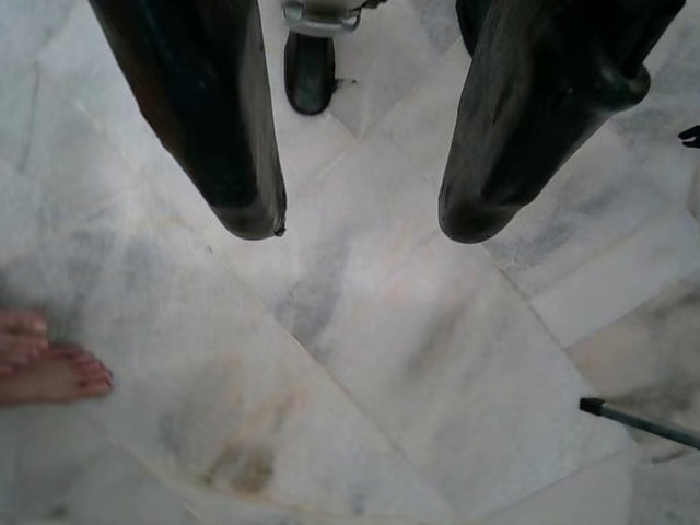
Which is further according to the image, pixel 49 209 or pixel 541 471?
pixel 541 471

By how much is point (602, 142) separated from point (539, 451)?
53.1 cm

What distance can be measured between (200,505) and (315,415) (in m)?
0.241

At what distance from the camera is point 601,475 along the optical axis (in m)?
0.787

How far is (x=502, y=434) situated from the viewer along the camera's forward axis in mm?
740

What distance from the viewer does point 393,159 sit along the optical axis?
64.9cm

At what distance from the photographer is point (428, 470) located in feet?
2.403

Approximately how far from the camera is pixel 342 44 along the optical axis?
2.004ft

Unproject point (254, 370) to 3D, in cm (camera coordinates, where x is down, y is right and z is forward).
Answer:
(16.1, -15.3, 67.9)

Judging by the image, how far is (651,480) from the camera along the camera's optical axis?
811mm

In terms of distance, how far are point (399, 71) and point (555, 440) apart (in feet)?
2.189

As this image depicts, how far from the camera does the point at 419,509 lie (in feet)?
2.426

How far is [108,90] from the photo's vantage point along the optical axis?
61.1cm

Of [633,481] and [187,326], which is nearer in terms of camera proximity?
[187,326]

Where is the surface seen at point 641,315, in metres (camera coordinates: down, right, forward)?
(0.082, 0.497, 0.736)

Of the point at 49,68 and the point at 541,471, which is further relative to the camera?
the point at 541,471

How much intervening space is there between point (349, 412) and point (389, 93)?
19.64 inches

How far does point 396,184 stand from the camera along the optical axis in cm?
65.6

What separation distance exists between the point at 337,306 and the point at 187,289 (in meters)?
0.229

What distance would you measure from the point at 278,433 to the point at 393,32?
63.3cm

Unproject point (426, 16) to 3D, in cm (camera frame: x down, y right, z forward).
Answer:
(-35.8, 10.6, 61.4)
